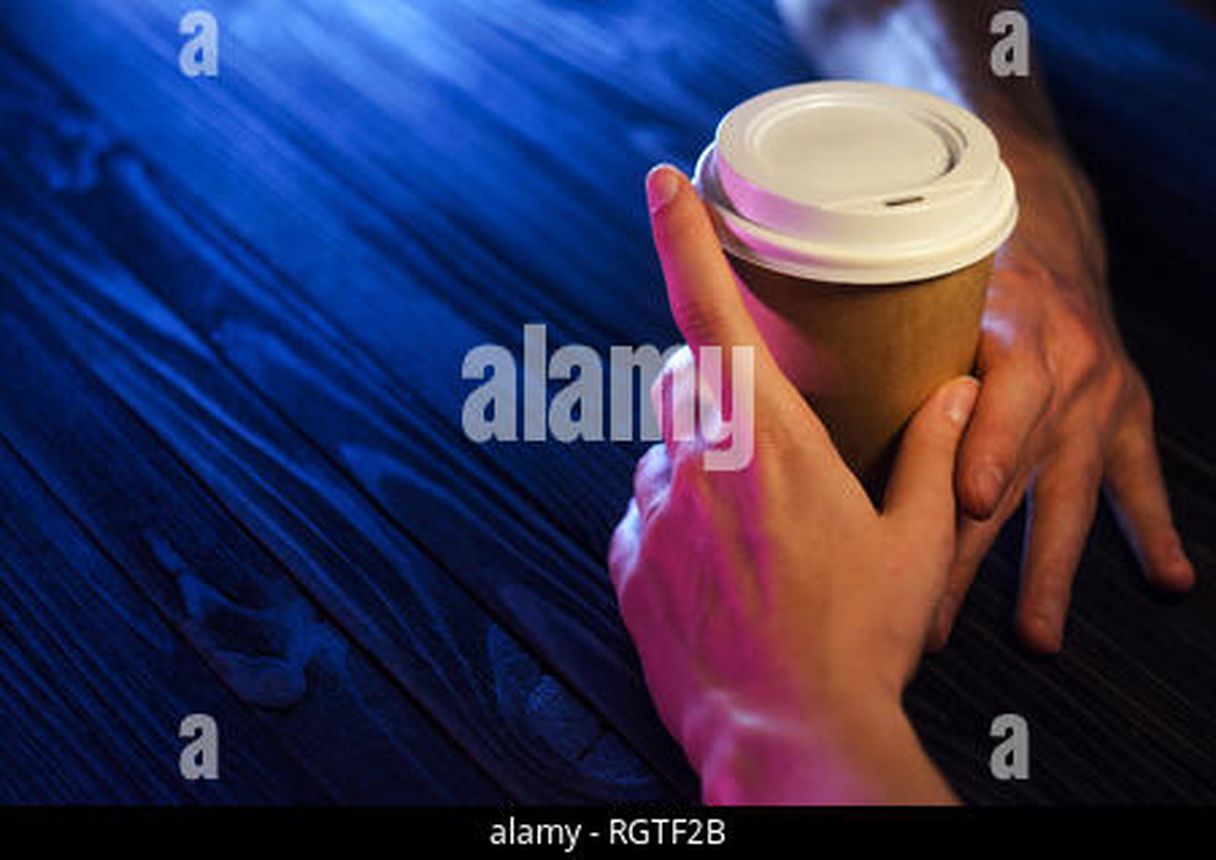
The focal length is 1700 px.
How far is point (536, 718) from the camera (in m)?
0.505
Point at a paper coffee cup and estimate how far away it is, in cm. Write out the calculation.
Pixel: (863, 244)
Edges: (830, 82), (879, 493)
Apparent size = √((879 − 830)² + (493 − 82)²) = 414 px
Real size ≈ 11.5 cm
Distance from the camera = focal length × real size / apparent size = 1700 × 11.5 / 414 = 47.2 cm
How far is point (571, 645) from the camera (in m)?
0.528
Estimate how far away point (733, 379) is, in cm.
48.6
